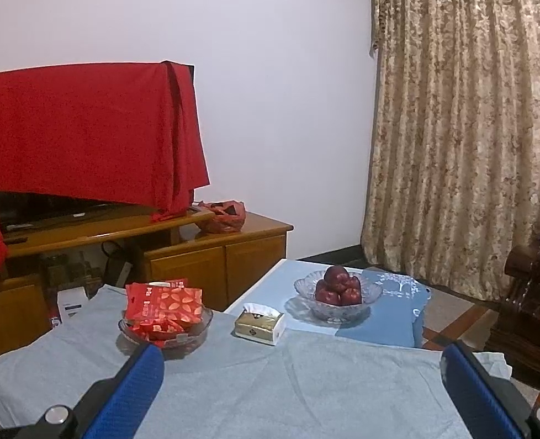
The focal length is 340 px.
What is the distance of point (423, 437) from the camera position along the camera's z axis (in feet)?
1.62

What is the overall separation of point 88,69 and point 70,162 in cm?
40.4

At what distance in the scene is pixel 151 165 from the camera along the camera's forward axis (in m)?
1.44

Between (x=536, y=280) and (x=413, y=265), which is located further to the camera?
(x=413, y=265)

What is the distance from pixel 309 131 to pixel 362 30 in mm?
1147

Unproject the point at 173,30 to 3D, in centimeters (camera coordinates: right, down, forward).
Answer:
(-56.3, -106.8, 165.0)

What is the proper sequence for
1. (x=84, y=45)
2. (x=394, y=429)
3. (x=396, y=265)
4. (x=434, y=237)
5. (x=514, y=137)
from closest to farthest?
(x=394, y=429)
(x=84, y=45)
(x=514, y=137)
(x=434, y=237)
(x=396, y=265)

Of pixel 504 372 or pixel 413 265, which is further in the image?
pixel 413 265

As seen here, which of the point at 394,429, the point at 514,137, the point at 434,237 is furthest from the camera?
the point at 434,237

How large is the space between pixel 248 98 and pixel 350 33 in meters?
1.20

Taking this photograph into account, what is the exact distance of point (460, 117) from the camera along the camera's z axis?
216.9 cm

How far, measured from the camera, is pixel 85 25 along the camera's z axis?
1339 millimetres

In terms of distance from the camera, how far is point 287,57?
216.7 cm

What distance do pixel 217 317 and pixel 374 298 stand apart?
47.6 cm

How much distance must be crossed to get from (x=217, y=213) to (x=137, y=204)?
1.340 ft

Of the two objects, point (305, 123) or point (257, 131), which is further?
point (305, 123)

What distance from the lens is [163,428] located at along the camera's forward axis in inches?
21.40

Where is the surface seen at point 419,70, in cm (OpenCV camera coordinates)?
(117.8, -124.6, 239.6)

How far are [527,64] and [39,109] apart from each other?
280.3cm

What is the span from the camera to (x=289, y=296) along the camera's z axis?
1.15m

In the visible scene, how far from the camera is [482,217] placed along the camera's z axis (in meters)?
2.12

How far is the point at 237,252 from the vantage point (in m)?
1.69

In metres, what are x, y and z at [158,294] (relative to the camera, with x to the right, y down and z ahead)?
(-0.310, 0.198, 0.882)
